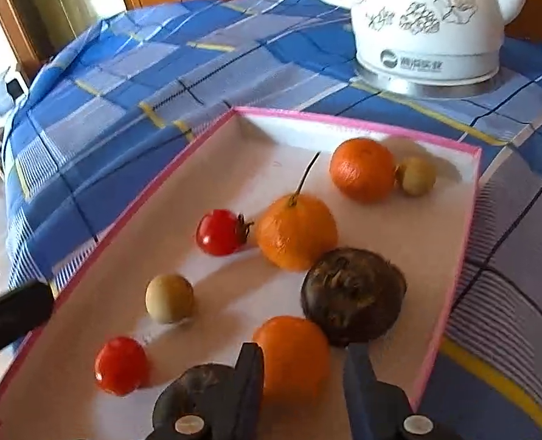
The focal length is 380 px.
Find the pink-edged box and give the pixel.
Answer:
(456,219)

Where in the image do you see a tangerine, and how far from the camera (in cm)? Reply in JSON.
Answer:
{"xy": [295, 353], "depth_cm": 13.7}

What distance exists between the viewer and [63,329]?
18.9cm

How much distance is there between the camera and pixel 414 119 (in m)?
0.278

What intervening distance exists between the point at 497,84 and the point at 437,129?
117 millimetres

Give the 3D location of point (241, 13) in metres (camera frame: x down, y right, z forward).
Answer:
(-0.381, -0.060, 0.613)

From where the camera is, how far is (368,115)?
293 mm

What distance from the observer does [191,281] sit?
0.210m

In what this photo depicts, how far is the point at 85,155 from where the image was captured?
0.330 metres

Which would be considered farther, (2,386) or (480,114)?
(480,114)

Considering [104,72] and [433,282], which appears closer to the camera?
[433,282]

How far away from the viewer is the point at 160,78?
1.519 feet

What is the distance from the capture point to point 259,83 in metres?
0.360

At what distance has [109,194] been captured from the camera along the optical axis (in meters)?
0.272

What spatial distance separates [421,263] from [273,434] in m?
0.114

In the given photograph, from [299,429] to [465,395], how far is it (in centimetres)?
7.3

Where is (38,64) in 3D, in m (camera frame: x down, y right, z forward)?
(-1.057, -1.548, 1.968)

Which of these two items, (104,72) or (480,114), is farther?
(104,72)

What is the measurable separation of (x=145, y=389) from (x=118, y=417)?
0.022 m
